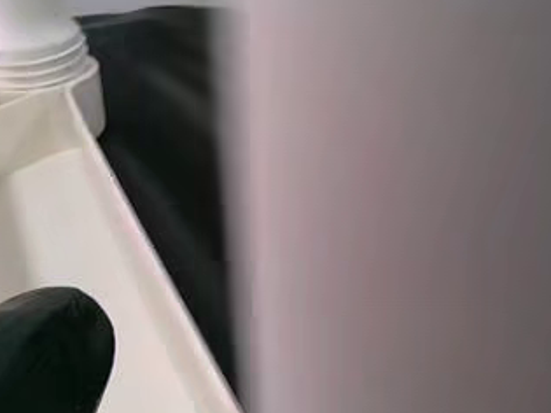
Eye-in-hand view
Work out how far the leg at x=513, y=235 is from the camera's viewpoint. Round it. 0.06 m
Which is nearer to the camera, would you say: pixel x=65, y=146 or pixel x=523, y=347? Pixel x=523, y=347
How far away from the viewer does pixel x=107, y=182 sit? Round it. 0.24 m
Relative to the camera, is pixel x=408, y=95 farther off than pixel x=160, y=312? No
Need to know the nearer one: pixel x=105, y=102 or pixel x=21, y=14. Pixel x=21, y=14
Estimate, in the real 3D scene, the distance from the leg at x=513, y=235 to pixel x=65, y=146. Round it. 0.25 m
